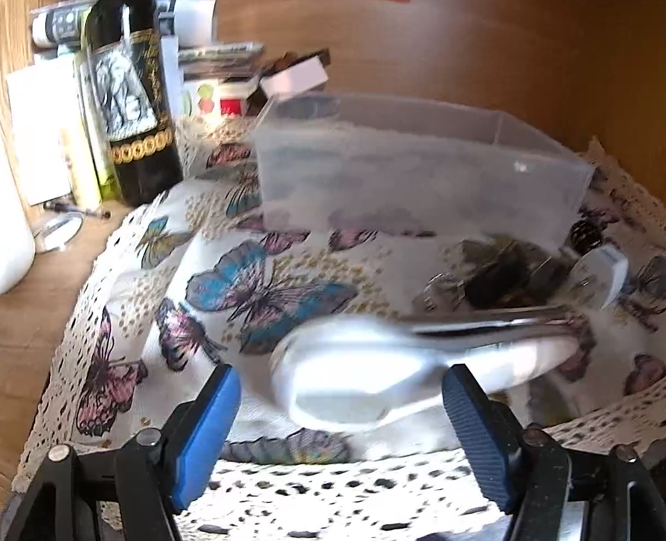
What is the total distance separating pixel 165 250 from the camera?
216 mm

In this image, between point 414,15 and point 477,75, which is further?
point 477,75

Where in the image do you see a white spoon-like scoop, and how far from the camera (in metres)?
[373, 372], 0.098 metres

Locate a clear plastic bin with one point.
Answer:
(412, 168)

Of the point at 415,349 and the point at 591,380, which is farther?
the point at 591,380

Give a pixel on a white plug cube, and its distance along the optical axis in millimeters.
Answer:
(597, 275), 178 millimeters

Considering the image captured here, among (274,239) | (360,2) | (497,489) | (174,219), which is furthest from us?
(360,2)

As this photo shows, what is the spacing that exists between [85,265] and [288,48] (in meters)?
0.35

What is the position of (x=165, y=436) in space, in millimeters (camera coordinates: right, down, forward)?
(-42, 40, 69)

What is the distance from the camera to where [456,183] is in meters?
0.21

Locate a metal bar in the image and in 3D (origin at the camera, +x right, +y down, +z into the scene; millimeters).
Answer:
(490,320), at (78, 24, 154)

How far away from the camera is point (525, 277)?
0.19 meters

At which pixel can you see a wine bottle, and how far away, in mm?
(131, 85), 215 mm

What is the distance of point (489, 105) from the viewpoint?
1.418 feet

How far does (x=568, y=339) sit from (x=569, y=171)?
143mm

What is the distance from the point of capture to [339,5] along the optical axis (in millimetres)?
336

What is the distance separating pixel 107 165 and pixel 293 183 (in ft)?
0.74

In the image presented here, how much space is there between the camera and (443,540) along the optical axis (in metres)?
0.09

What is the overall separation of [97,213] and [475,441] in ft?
1.15

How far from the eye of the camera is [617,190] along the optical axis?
35.2 cm

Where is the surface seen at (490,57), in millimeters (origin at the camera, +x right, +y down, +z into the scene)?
(225, -312, 383)

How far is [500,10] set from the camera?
1.094ft
